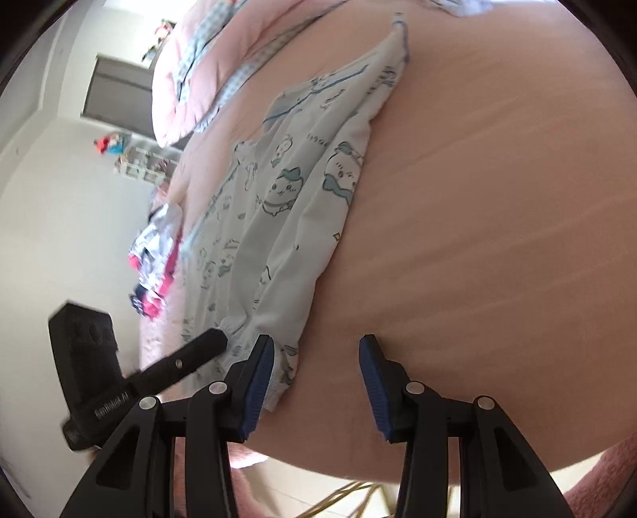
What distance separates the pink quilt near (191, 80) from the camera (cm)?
~50.9 cm

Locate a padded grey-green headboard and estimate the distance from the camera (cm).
can't see any padded grey-green headboard

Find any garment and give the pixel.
(287, 207)

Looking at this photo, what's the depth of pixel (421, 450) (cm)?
~5.0 cm

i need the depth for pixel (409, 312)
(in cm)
~11.2 cm

